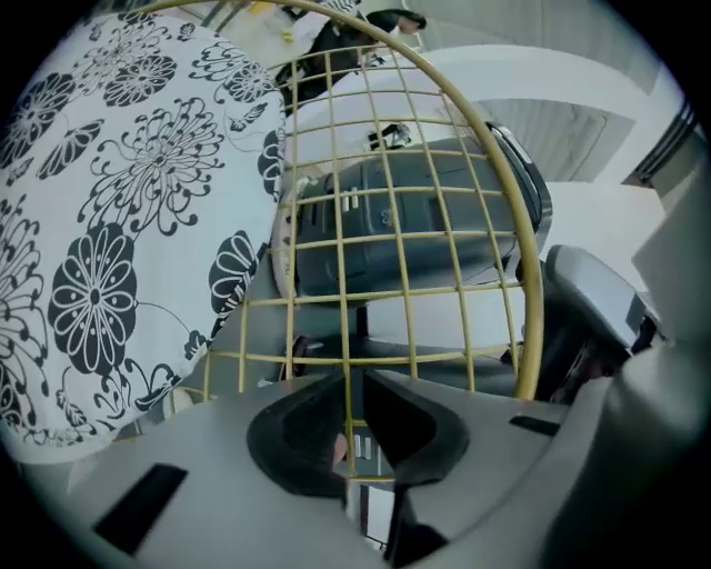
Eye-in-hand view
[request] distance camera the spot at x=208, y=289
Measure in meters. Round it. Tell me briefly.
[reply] Measured from the camera, the spot at x=208, y=289 is 0.09m away.
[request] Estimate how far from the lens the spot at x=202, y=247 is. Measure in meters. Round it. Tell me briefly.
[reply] The range from the camera to the spot at x=202, y=247 is 0.09m.
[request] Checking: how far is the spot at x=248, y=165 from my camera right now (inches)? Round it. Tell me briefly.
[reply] Along the camera's viewing axis, the spot at x=248, y=165 is 4in out.
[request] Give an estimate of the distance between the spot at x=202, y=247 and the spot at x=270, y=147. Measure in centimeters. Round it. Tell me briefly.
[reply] The real-world distance between the spot at x=202, y=247 and the spot at x=270, y=147 is approximately 9cm.
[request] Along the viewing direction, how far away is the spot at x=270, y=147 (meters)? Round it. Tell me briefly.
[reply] From the viewpoint of this photo, the spot at x=270, y=147 is 0.10m away.
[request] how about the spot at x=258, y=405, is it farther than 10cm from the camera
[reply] nope
